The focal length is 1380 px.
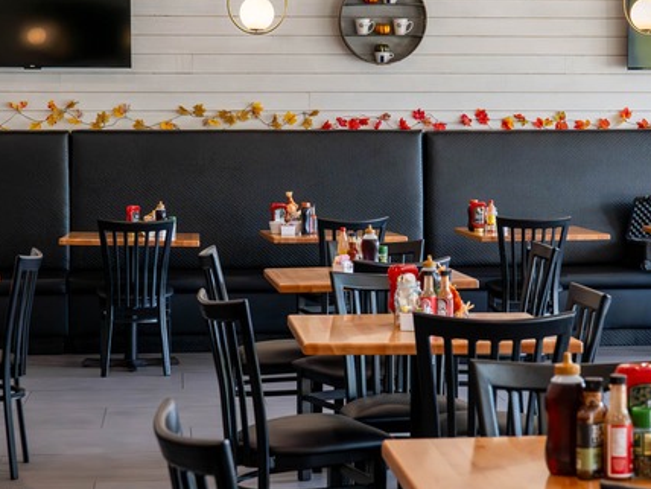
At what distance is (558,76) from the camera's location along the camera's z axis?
9.85 metres

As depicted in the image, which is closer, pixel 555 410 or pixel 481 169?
pixel 555 410

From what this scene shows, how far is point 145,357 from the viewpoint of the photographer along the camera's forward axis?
8809mm

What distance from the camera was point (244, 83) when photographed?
9.65 metres

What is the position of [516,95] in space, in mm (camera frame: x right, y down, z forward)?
(1365, -1066, 9852)

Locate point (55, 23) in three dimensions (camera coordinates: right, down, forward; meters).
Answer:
(-1.83, -1.50, 9.37)

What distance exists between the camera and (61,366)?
846 centimetres

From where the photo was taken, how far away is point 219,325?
13.3 ft

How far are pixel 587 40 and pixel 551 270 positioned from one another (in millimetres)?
4454

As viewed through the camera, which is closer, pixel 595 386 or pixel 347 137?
pixel 595 386

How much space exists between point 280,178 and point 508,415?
249 inches

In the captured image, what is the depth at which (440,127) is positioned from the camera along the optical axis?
32.2 feet

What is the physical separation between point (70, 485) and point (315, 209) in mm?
4305

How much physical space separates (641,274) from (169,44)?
3.59 metres

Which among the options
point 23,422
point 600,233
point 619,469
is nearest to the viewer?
point 619,469

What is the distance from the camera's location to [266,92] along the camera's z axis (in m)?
9.66

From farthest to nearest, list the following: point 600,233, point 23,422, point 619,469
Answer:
point 600,233 > point 23,422 > point 619,469

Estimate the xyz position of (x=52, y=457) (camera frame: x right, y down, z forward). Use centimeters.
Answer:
(-119, 93, 597)

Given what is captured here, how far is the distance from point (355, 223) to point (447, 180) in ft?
6.20

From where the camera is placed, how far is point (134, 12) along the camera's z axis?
9555 millimetres

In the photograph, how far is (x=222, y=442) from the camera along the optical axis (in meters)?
2.07

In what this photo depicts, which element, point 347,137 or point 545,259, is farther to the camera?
point 347,137

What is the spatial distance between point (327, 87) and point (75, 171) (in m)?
1.85
